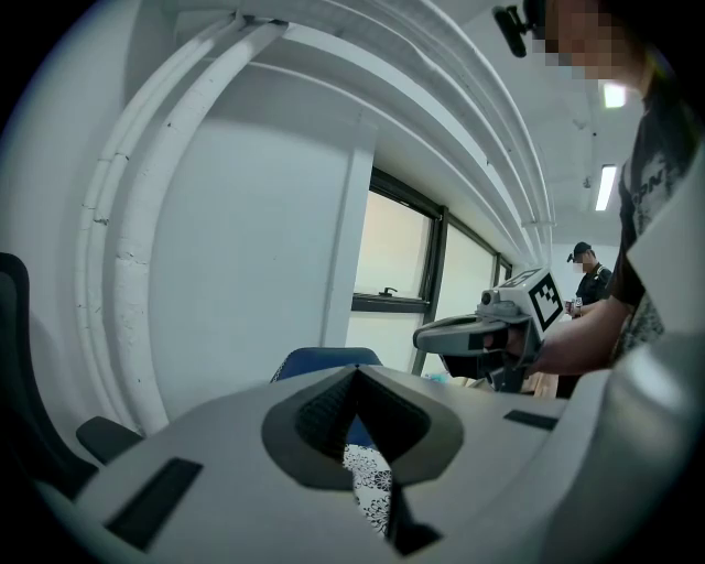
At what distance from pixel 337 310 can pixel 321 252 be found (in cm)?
23.0

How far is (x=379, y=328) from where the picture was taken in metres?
1.15

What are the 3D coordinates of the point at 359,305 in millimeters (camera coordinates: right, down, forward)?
(46, 153, 1032)

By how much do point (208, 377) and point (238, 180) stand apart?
0.71 m

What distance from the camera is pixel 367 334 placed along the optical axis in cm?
110.4

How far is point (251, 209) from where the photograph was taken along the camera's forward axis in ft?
1.58

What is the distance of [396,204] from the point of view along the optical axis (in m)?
1.14

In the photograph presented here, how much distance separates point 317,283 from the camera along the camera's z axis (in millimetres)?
612

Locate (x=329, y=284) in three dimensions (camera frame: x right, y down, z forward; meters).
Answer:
(-0.085, 0.013, 0.628)

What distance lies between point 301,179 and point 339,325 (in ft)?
1.92

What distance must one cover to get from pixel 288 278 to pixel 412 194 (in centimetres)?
111.4

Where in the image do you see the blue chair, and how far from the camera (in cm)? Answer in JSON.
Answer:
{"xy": [321, 360], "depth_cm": 45.3}

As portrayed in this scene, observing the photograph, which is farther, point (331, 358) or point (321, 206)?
point (321, 206)

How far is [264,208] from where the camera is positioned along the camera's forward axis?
50.1 cm

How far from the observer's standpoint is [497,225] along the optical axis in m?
1.36

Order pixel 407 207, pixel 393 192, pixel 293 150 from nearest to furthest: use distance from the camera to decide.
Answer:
pixel 293 150
pixel 393 192
pixel 407 207

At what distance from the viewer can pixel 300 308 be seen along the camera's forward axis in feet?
1.93

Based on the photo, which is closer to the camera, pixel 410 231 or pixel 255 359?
pixel 255 359
